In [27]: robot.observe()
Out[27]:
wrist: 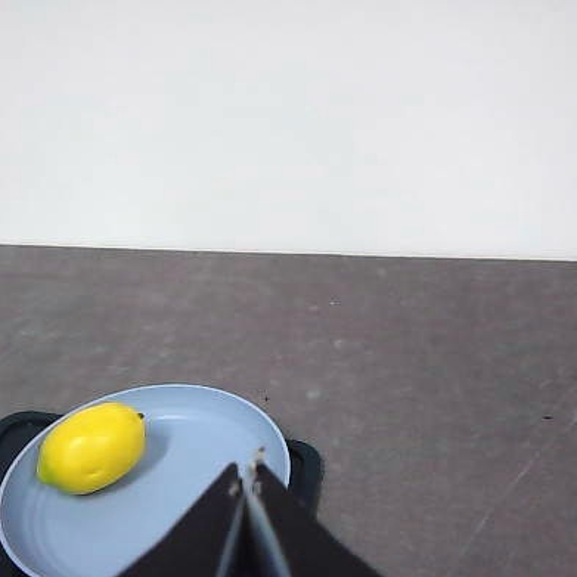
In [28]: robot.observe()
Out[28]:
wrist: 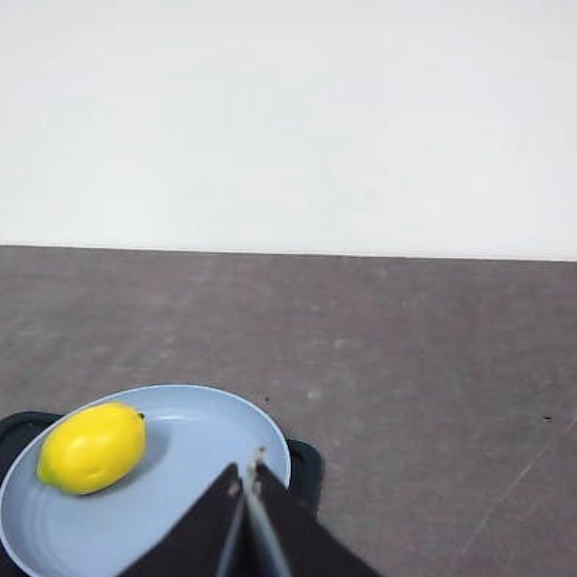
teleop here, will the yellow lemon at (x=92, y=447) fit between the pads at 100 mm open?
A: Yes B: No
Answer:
A
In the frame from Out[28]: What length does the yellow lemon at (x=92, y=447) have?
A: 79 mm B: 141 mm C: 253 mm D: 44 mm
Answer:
A
